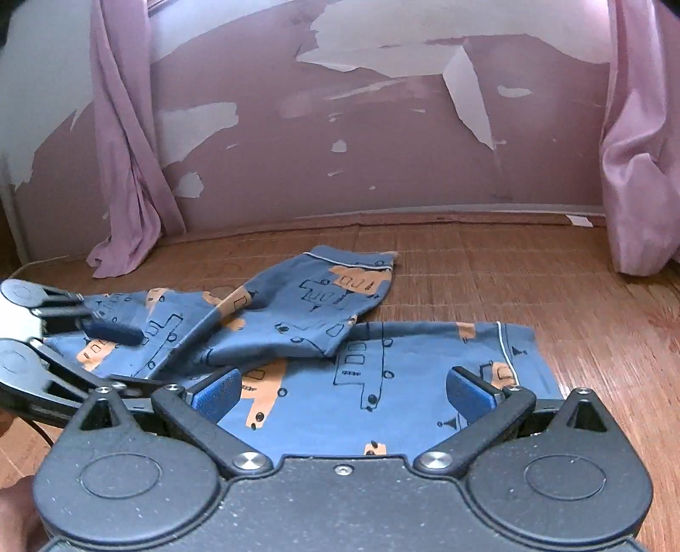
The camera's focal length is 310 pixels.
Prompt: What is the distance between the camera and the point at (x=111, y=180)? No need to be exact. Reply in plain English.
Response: The point at (x=111, y=180) sits about 55cm away.

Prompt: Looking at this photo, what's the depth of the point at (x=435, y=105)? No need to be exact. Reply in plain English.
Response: Roughly 45cm from the viewpoint.

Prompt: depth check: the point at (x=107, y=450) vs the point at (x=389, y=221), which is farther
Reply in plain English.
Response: The point at (x=389, y=221), it's more distant.

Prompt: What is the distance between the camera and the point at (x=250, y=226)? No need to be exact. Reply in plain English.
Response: The camera is 61cm from the point at (x=250, y=226).

